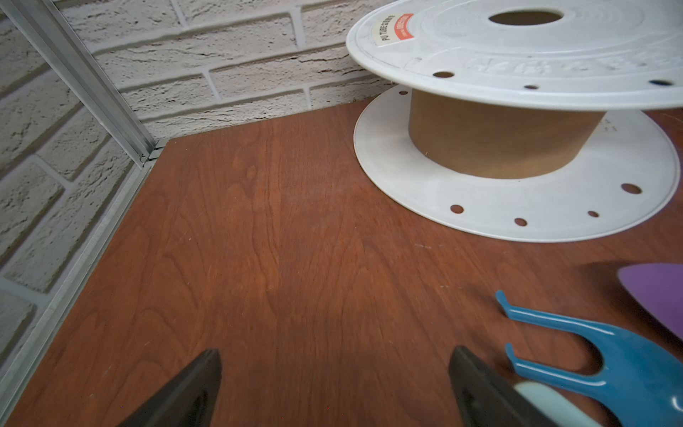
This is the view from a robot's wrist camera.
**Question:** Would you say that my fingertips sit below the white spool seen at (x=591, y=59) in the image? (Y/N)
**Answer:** Y

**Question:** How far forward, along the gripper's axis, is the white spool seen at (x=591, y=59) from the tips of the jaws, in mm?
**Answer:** 113

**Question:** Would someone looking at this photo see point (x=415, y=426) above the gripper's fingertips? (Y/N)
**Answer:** N

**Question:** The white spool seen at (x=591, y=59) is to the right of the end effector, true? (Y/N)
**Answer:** Y

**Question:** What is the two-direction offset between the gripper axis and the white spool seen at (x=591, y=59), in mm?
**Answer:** 159 right, 104 up

